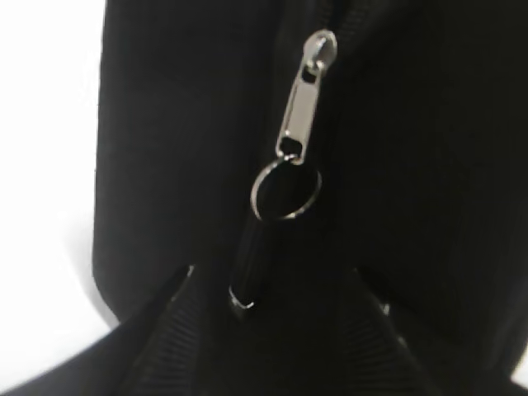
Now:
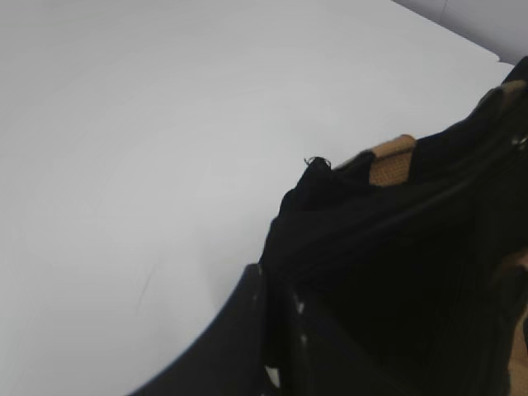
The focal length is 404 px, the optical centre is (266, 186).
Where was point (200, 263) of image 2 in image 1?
out of view
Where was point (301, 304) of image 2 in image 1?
on the gripper
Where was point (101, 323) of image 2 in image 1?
out of view
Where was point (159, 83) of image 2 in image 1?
out of view
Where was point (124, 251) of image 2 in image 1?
out of view
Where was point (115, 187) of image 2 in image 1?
out of view
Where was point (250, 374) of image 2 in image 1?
on the gripper
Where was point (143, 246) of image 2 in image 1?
out of view
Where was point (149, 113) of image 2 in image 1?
out of view
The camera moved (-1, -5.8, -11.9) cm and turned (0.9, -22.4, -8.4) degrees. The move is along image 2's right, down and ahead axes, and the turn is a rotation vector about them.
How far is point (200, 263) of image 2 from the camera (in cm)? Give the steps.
Same point in image 1: out of view, so can't triangulate
Depth ≈ 32.4 cm
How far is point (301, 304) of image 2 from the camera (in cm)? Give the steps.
Same point in image 1: it moves with the camera, so can't triangulate
Depth ≈ 9.2 cm
